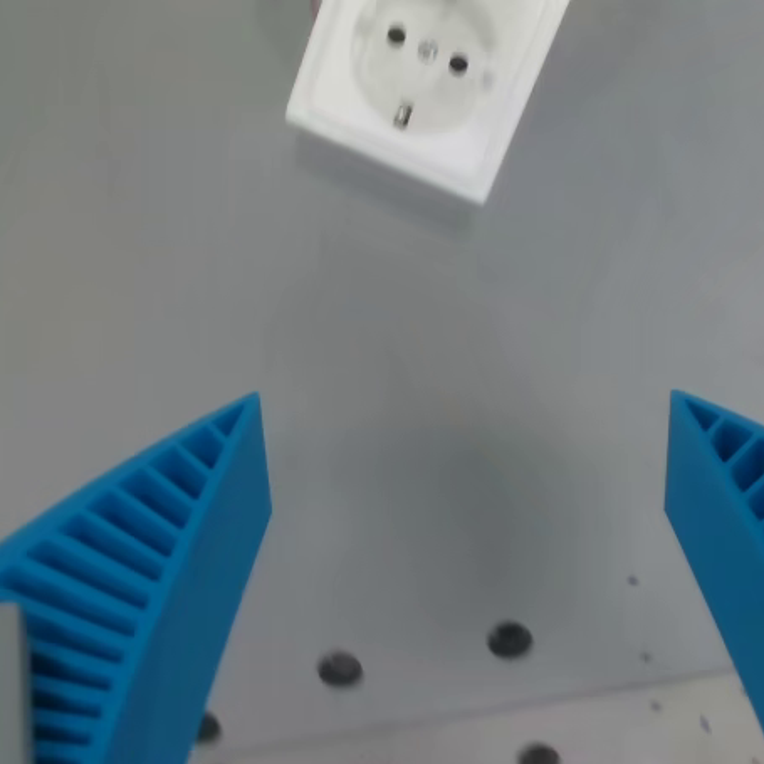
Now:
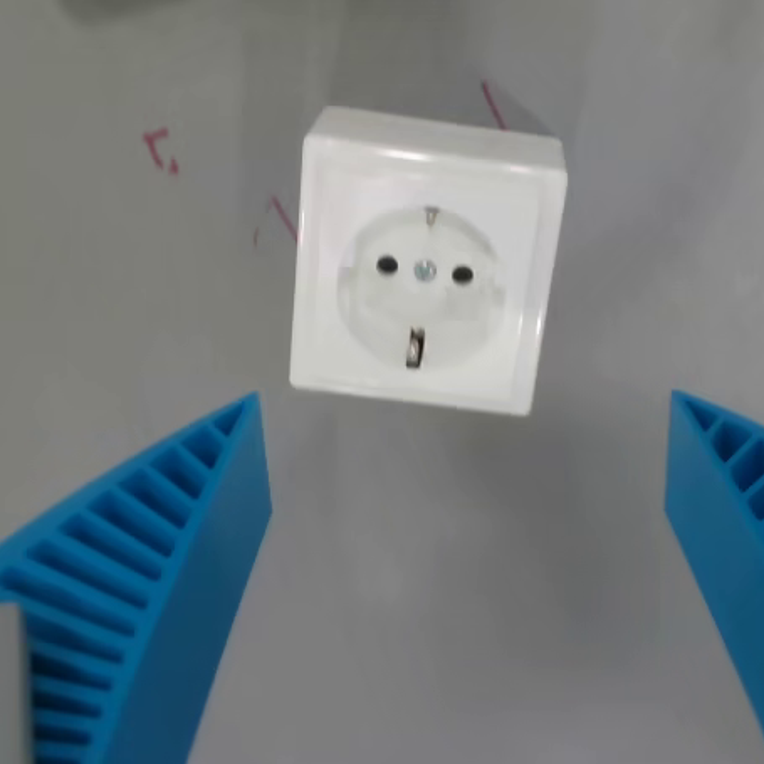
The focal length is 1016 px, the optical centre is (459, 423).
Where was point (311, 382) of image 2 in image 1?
[306, 114]
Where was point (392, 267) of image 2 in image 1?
[399, 39]
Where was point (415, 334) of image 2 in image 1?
[405, 105]
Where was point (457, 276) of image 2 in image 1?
[453, 64]
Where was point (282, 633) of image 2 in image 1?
[202, 386]
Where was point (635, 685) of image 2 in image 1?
[502, 510]
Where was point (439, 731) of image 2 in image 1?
[319, 514]
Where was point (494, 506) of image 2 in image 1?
[423, 311]
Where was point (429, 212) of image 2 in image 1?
out of view
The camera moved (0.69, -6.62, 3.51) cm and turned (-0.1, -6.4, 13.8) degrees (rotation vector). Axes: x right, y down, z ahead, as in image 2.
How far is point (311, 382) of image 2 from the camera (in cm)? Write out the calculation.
Same point in image 1: (306, 114)
Lens distortion: small
Corrected for the turn = (306, 114) rotated by (0.1, 6.4, -13.8) degrees = (351, 148)
Disparity in y = 148 - 382 = -234 px
Pixels from centre = 148 - 423 = -275 px
Depth = (focal length · move down - pixels from centre · move ahead) / disparity = (1016 · (-6.62) - (-275) · 3.51) / (-234) = (-6725.92 - (-965.25)) / (-234) = -5760.67 / (-234) = 24.6 cm
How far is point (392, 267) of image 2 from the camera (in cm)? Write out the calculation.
Same point in image 1: (399, 39)
Lens distortion: small
Corrected for the turn = (399, 39) rotated by (0.1, 6.4, -13.8) degrees = (422, 51)
Disparity in y = 51 - 267 = -216 px
Pixels from centre = 51 - 423 = -372 px
Depth = (focal length · move down - pixels from centre · move ahead) / disparity = (1016 · (-6.62) - (-372) · 3.51) / (-216) = (-6725.92 - (-1305.72)) / (-216) = -5420.2 / (-216) = 25.1 cm
